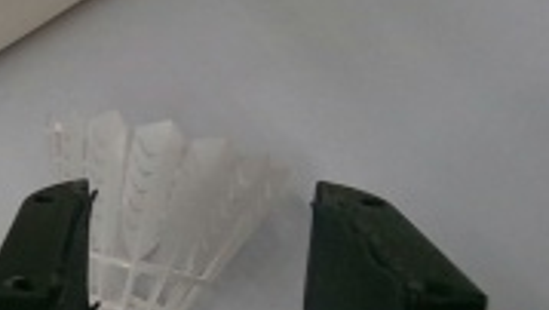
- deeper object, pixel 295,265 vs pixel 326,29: Pixel 326,29
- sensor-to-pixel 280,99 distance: 21.1 centimeters
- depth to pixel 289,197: 19.5 centimeters
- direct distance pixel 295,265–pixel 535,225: 6.0 centimeters
